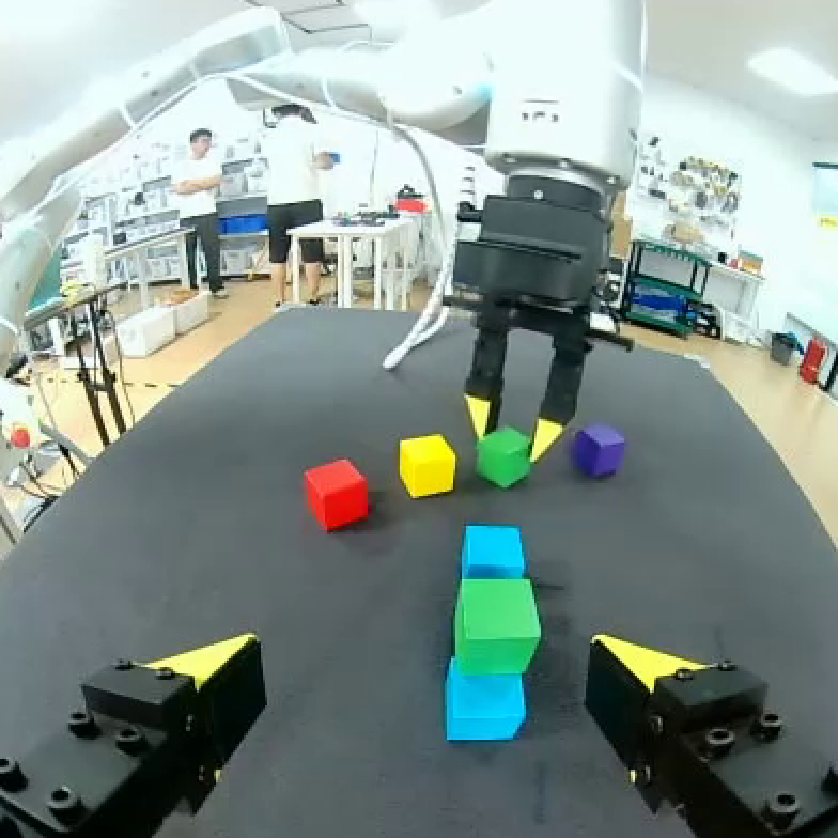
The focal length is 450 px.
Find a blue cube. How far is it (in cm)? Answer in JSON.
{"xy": [492, 554], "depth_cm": 23.7}
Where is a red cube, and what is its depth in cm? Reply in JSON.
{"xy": [338, 499], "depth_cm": 27.5}
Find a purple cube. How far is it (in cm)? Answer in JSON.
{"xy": [601, 445], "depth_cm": 33.6}
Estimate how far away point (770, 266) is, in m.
3.312
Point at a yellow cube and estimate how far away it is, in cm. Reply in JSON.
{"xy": [424, 456], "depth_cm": 30.7}
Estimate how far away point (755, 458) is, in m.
0.399
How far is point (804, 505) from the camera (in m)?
0.339
